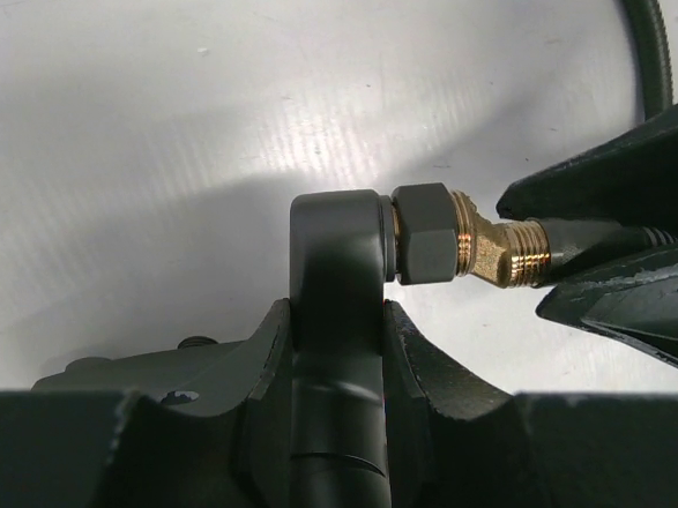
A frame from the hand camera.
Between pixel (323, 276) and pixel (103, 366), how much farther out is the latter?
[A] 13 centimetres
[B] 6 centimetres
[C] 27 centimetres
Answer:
B
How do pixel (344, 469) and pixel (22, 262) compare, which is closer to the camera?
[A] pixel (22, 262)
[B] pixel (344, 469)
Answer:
B
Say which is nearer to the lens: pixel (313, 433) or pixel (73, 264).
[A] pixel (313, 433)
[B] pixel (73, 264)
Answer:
A
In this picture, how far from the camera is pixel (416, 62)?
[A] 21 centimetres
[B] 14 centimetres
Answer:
A
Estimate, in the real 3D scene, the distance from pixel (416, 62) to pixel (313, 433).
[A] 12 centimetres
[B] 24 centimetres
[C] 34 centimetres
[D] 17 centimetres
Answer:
D
